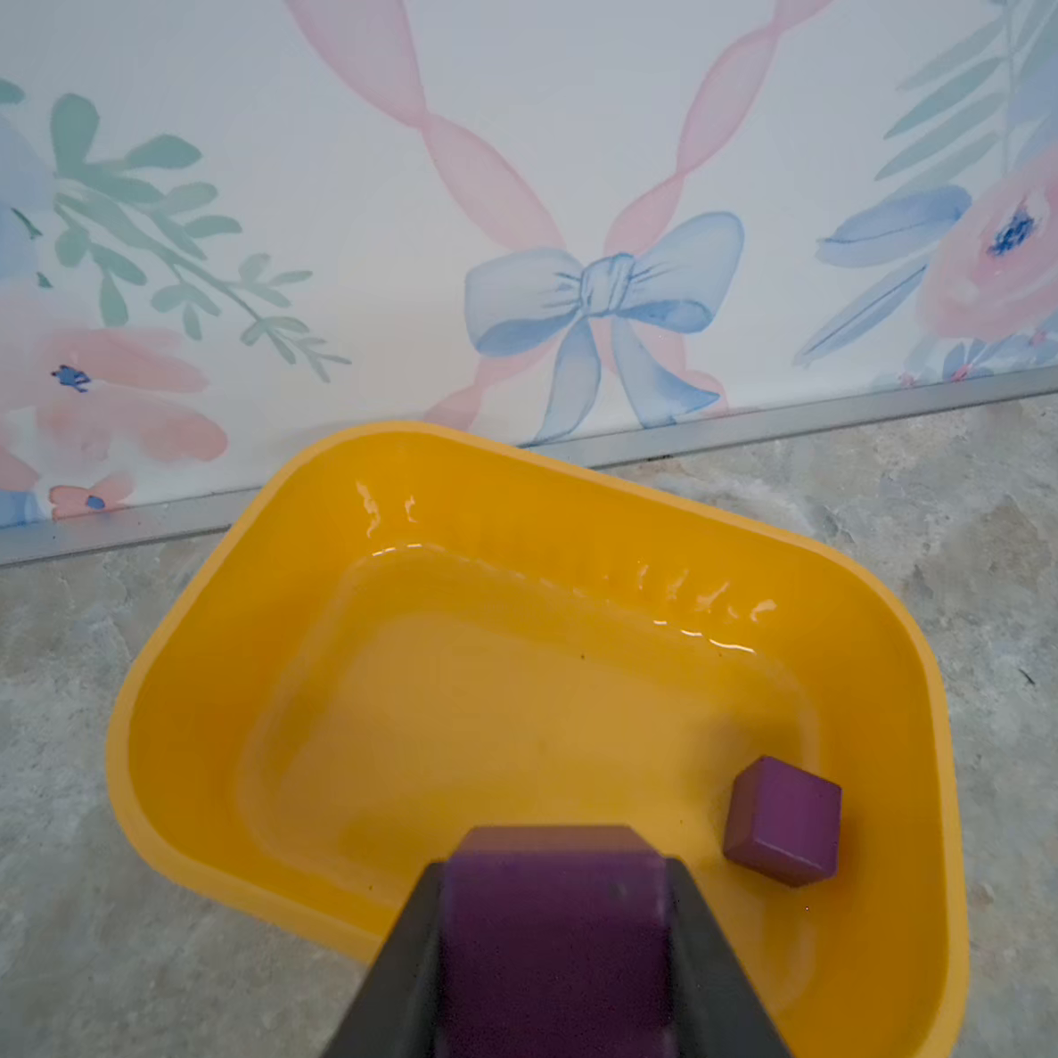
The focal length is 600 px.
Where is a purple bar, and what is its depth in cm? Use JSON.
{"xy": [557, 904], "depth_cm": 7.2}
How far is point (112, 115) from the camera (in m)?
0.194
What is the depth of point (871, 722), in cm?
21.8
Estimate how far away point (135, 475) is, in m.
0.295
